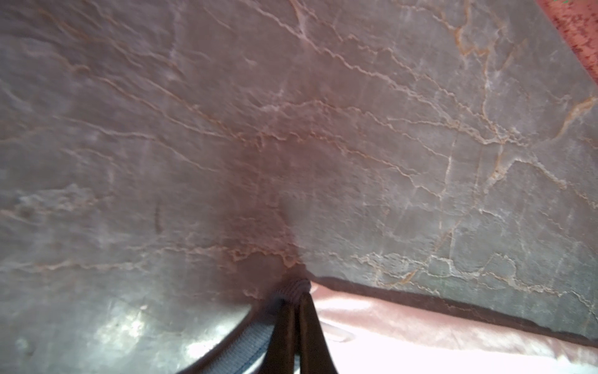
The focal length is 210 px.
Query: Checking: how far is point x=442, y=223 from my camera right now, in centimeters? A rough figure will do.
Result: ~12 centimeters
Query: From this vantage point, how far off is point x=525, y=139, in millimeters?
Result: ~130 millimeters
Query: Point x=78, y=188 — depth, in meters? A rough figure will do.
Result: ~0.07 meters
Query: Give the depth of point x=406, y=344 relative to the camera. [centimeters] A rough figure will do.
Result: ~12 centimeters
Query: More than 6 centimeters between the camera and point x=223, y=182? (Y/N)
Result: Y
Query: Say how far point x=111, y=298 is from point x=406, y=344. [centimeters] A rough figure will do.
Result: ~15 centimeters
